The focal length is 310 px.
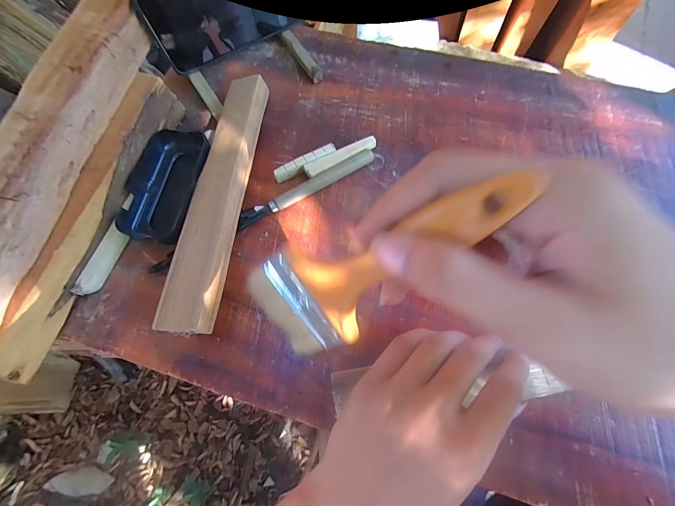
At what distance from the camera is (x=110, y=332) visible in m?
0.253

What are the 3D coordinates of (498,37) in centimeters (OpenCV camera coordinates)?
(75.9, -101.7, 147.2)

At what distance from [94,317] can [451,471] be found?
11.13 inches

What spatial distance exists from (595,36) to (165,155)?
5.735 ft

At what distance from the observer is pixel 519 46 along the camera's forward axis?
145.1 cm

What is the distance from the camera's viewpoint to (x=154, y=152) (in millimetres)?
296

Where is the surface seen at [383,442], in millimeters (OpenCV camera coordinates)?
(24, 100, 164)

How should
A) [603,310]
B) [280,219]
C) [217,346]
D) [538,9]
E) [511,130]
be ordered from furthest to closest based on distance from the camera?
1. [538,9]
2. [511,130]
3. [280,219]
4. [217,346]
5. [603,310]

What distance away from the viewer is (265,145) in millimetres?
312

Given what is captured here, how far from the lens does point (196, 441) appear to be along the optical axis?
0.998 m

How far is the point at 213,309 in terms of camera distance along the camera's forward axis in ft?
0.750

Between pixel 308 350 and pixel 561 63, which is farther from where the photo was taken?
pixel 561 63

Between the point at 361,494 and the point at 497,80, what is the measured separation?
15.47 inches

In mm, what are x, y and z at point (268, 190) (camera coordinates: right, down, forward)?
(-65, -59, 296)

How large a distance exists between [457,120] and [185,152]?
0.903 ft

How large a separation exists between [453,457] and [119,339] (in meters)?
0.254

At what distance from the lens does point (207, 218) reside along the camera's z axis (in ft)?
0.828

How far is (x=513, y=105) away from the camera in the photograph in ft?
1.063

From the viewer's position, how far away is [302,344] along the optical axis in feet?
0.738

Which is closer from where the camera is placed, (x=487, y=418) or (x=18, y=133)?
(x=487, y=418)

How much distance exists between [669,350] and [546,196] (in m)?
0.056

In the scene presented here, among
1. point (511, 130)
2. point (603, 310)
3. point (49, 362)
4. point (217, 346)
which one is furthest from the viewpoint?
point (49, 362)
